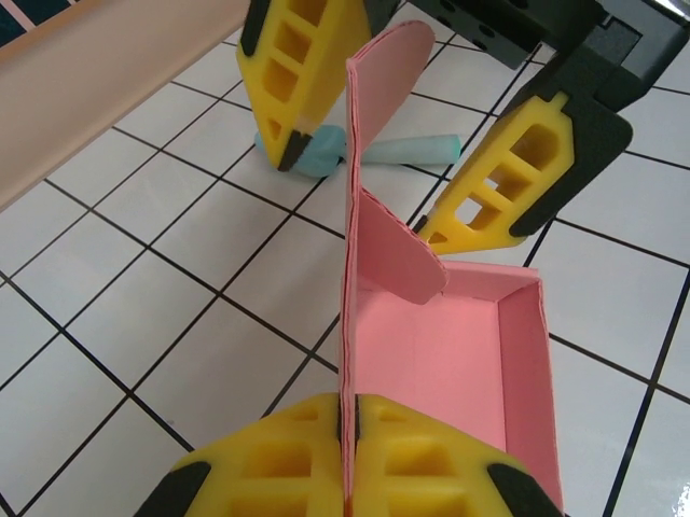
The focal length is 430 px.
How far is pixel [168, 75] from the teal trowel at [404, 151]? No need to be exact. About 15 inches.
How far does pixel [22, 212] lie from the point of view of this shot? No need to be exact. About 18 inches.
How far is it from pixel [232, 183] over to pixel [154, 238]? No need to be exact. About 4 inches.
Pixel [154, 238] is how far from the camera? No need to be exact. About 16 inches.
What depth does the camera see the teal trowel at [404, 151] at? No need to be exact. About 15 inches.
Depth reading at pixel [168, 75]? No need to be exact. About 23 inches.
pixel [497, 465] vs pixel [599, 224], which is further away Pixel [599, 224].
is pixel [624, 305] more distant from the lens than pixel [232, 183]
Answer yes or no. No.
